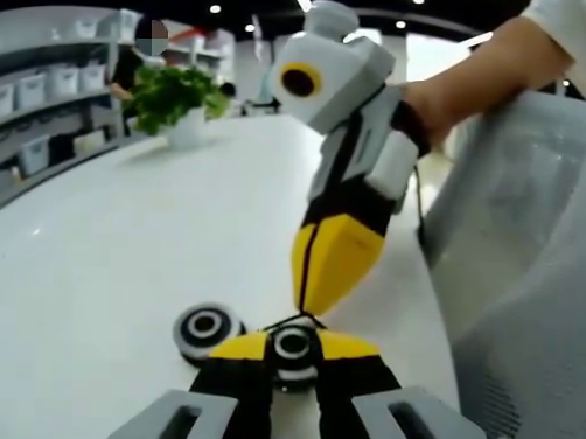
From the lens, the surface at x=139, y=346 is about 130 millimeters away.
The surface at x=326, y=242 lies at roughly 111 millimeters from the camera.
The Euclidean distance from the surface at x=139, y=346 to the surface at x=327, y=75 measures 215 millimeters.
